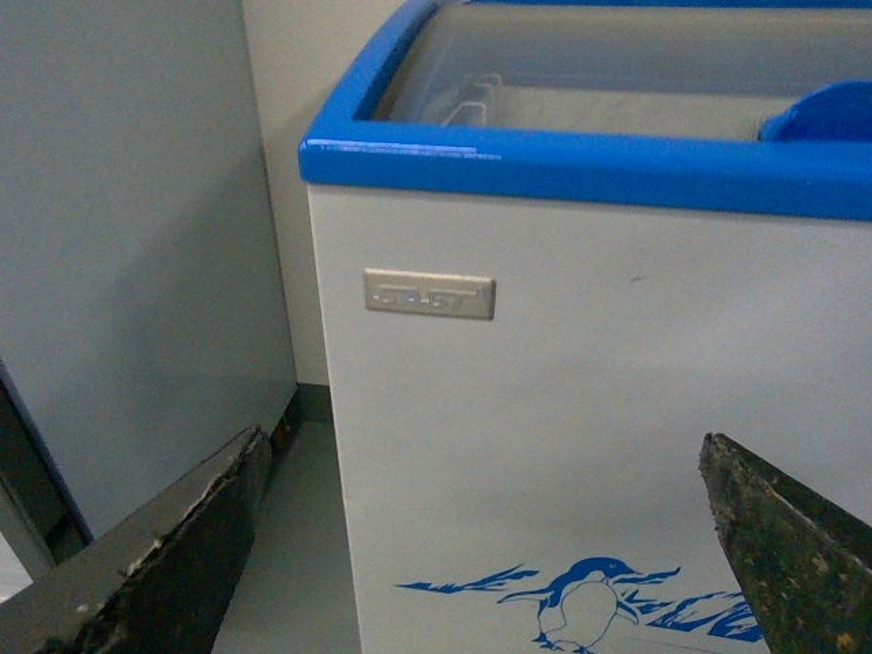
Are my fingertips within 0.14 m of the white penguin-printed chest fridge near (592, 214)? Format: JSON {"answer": false}
